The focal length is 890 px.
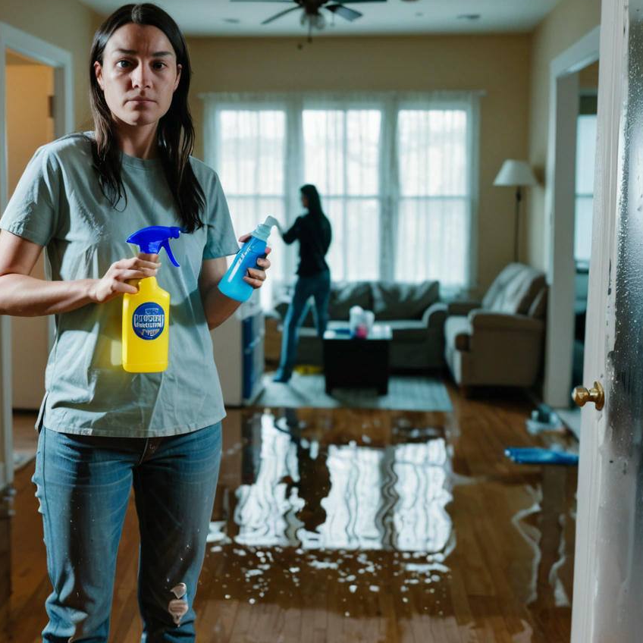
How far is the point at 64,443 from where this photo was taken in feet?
4.71

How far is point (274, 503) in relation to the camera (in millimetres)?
3741

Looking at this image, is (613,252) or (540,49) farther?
(540,49)

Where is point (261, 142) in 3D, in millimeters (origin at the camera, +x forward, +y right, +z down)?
(7501, -510, -1516)

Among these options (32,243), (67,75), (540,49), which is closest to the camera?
(32,243)

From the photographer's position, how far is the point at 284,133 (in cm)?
749

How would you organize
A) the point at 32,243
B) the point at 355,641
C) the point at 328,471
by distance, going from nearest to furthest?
the point at 32,243, the point at 355,641, the point at 328,471

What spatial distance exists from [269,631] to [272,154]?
5464mm

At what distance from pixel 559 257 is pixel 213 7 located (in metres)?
2.91

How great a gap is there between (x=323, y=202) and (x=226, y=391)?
8.12ft

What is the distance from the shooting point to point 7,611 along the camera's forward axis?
8.77ft

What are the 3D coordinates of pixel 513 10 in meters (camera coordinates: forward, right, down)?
(6.28, 1.35, -2.18)

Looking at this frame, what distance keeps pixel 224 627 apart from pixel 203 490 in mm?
1201

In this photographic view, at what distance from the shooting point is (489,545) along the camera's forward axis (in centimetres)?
330

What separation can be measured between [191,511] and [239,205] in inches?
245

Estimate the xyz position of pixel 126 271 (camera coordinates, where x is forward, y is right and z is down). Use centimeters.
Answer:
(131, -29, -8)

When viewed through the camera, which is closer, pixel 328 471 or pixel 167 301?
pixel 167 301

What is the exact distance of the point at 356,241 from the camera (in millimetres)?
7557

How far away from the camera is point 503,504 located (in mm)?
3789

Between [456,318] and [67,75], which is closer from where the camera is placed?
[67,75]

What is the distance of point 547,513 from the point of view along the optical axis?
367 centimetres

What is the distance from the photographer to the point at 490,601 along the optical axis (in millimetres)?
2808

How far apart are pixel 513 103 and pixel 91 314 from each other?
21.2 ft
